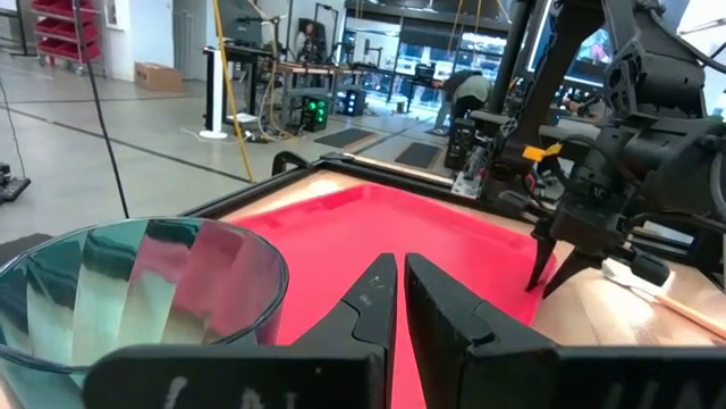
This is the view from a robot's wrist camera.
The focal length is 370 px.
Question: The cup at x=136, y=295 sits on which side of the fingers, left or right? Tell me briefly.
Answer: Looks like left.

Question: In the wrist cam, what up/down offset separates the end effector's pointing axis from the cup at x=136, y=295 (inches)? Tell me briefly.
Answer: Around 1.4 inches down, I think.

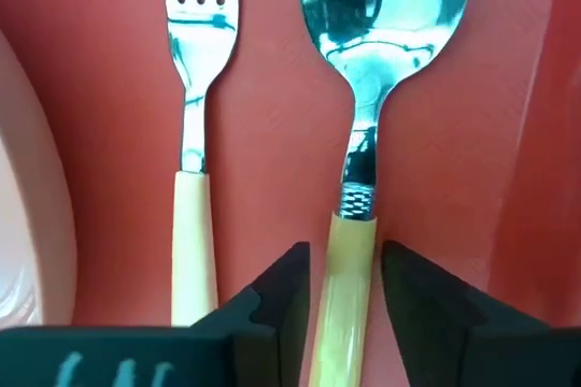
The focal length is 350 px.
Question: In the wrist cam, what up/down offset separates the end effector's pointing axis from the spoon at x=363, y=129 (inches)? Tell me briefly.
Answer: Around 1.5 inches up, I think.

